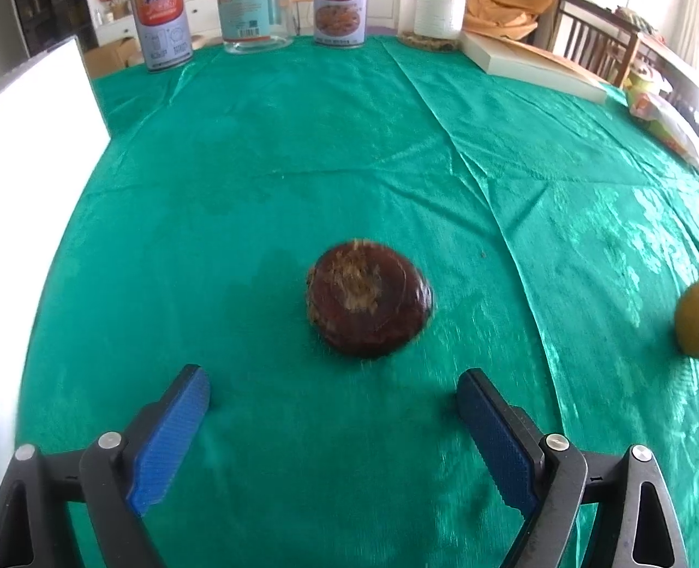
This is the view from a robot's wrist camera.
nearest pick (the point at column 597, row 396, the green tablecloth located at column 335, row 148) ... The point at column 597, row 396
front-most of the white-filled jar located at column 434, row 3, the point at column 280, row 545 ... The point at column 280, row 545
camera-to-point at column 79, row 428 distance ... 0.094 metres
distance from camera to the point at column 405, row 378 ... 0.118 metres
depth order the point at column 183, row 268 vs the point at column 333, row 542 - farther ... The point at column 183, row 268
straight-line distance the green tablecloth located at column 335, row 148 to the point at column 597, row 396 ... 0.195 metres
